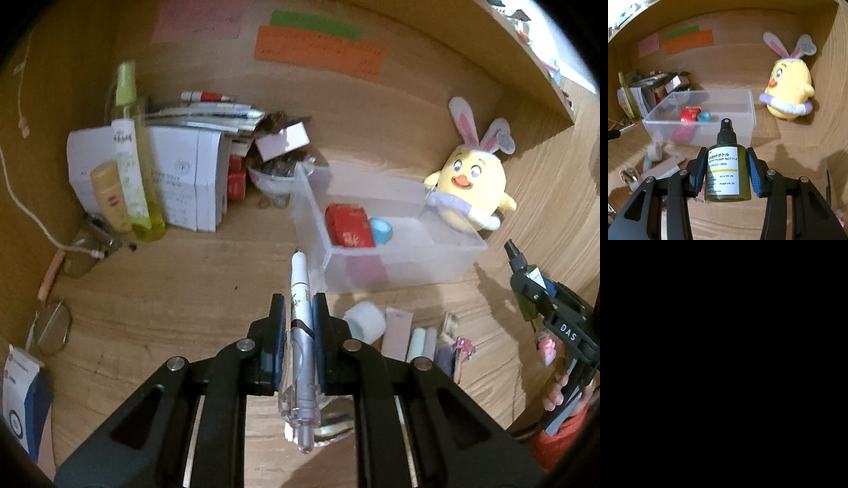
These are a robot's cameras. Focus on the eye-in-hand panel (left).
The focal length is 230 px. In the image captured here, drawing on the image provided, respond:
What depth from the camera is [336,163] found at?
417mm

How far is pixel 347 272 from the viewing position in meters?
0.215

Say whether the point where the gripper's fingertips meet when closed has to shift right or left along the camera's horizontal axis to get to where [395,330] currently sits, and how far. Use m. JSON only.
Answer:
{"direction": "right", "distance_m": 0.101}

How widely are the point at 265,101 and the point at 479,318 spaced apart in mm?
471

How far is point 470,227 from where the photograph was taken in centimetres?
27.9

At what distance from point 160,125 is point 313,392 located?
27.4cm

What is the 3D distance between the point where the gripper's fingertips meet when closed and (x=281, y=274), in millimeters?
128

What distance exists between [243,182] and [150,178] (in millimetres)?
129

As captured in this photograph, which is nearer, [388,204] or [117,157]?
[117,157]

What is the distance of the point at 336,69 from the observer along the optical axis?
29.2cm

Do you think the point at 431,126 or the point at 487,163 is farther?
the point at 431,126

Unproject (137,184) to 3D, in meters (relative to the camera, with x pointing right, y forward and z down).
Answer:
(-0.177, 0.201, -0.064)

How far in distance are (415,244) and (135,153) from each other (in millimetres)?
404

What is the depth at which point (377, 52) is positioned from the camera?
0.269m

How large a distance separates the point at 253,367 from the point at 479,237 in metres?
0.343

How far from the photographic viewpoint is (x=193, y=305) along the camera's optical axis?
208mm

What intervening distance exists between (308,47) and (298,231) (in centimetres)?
29.2

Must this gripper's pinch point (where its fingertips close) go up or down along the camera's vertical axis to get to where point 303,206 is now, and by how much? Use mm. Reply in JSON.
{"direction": "up", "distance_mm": 77}

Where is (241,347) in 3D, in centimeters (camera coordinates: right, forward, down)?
(-2.1, 7.5, 3.7)

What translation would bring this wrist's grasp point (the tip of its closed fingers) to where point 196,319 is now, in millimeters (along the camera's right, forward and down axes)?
(-99, 67, 40)

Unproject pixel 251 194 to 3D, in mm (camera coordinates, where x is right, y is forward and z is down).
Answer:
(-77, 357, -76)

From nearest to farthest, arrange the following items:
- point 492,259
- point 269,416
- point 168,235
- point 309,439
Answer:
point 309,439 → point 269,416 → point 168,235 → point 492,259

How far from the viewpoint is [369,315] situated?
0.630ft

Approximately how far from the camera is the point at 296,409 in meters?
0.068

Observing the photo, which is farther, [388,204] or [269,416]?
[388,204]

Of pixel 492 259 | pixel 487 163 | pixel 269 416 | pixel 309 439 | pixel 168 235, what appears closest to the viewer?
pixel 309 439

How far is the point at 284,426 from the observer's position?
0.140 m
